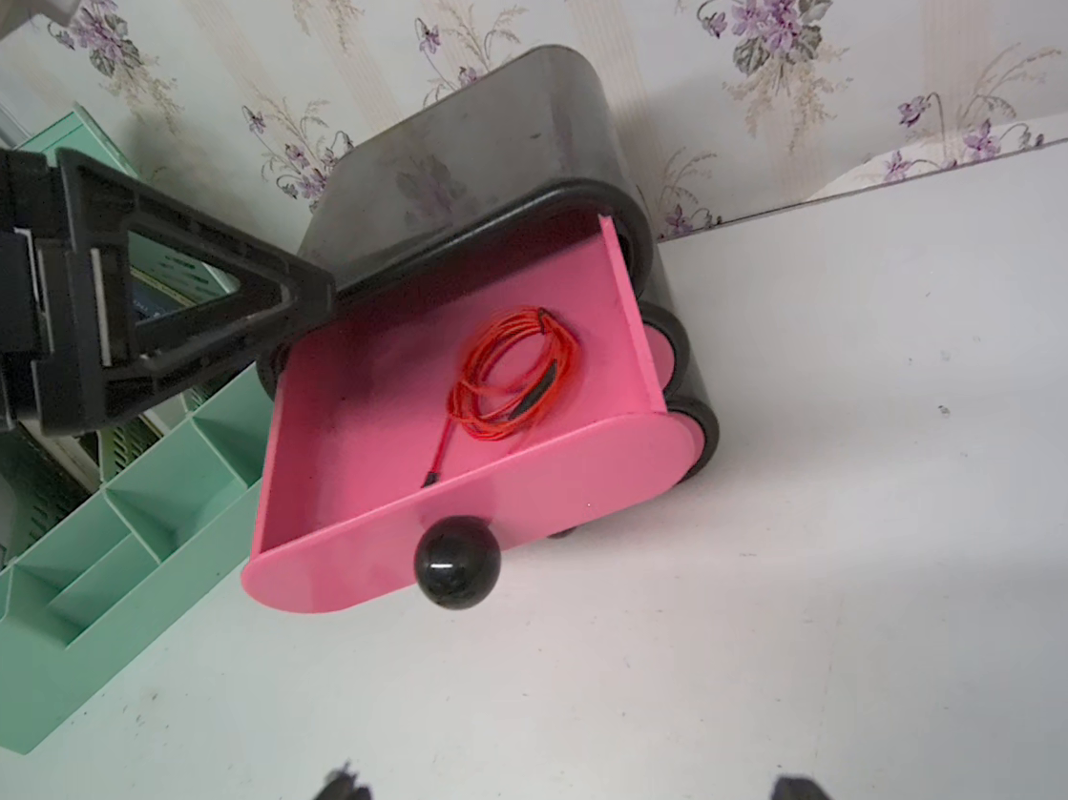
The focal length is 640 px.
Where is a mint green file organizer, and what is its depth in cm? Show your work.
Position in the image: (39, 638)
Edge pixels: (62, 521), (154, 638)
Size in the image = sqrt((154 - 62)**2 + (638 - 521)**2) = 149 px
Actual size ~ 10.8 cm
Depth = focal length * actual size / size in the image = 640 * 10.8 / 149 = 46.4 cm
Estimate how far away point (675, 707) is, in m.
0.300
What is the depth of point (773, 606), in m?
0.311
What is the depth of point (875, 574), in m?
0.301
